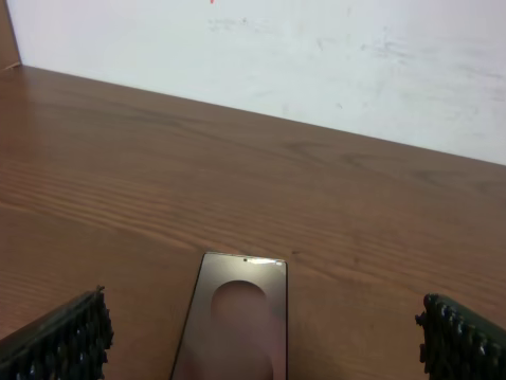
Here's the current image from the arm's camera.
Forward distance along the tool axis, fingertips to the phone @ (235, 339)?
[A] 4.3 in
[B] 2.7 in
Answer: A
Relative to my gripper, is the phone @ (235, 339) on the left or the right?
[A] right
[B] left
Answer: B
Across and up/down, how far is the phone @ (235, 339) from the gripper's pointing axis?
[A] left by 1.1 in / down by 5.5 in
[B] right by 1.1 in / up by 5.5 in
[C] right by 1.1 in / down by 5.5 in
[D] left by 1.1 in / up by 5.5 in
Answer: A
